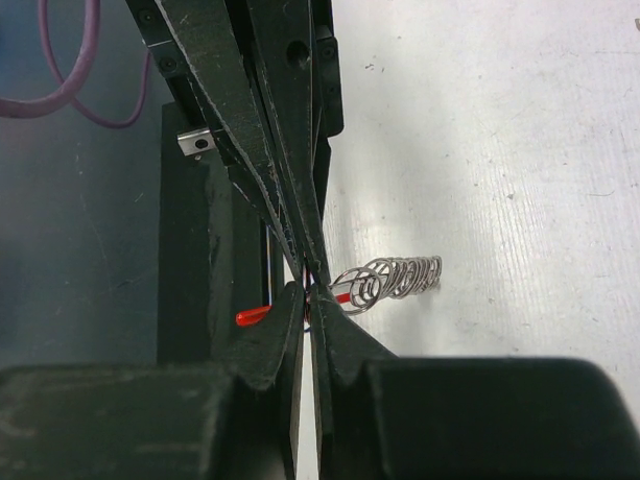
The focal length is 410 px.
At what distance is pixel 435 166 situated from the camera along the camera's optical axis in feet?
1.29

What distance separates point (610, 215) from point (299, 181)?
1.032 ft

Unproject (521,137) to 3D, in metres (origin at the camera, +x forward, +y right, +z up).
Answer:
(0.373, 0.183, 0.093)

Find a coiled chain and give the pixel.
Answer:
(395, 277)

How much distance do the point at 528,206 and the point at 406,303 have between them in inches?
5.38

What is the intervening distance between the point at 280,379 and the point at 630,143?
395 millimetres

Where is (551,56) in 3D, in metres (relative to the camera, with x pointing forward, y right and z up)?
(0.379, 0.214, 0.169)

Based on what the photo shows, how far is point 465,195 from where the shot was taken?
14.96 inches

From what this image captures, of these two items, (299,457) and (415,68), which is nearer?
(299,457)

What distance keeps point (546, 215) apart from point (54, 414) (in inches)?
15.37

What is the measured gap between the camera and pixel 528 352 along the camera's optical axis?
1.111 ft

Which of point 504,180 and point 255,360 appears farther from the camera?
point 504,180

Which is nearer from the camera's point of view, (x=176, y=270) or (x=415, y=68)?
(x=415, y=68)

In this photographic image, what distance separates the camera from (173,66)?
0.514 ft

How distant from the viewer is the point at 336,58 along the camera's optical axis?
16.9 centimetres

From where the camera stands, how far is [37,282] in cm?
53.7

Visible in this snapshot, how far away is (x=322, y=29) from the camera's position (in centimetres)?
16.3

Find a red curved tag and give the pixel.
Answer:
(252, 316)

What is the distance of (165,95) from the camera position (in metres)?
0.53
